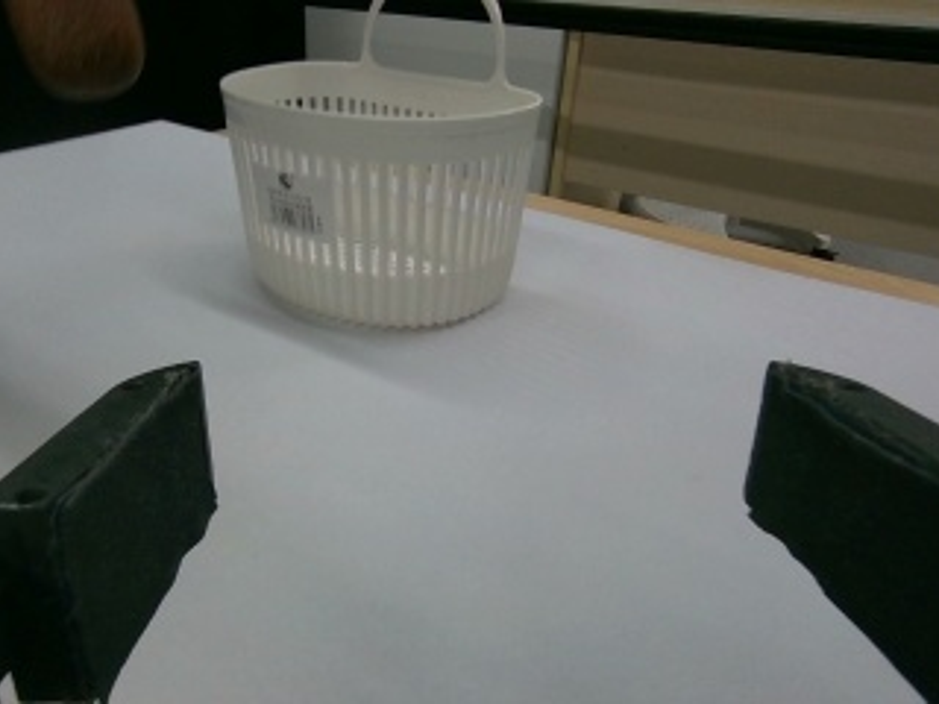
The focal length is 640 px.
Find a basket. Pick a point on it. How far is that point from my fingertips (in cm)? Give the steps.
Where the fingertips would meet: at (471, 400), depth ≈ 11.2 cm
Basket: at (382, 154), depth ≈ 26.0 cm
Forward = object depth - fingertip depth = 26.0 - 11.2 = 14.8 cm
Right of the fingertips ≈ -2.4 cm
Down from the fingertips ≈ -9.0 cm
Distance = √(forward² + right² + down²) = √(14.8² + (-2.4)² + (-9.0)²) = 17.5 cm
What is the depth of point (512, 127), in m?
0.274
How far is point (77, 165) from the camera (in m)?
0.517
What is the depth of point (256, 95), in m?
0.341
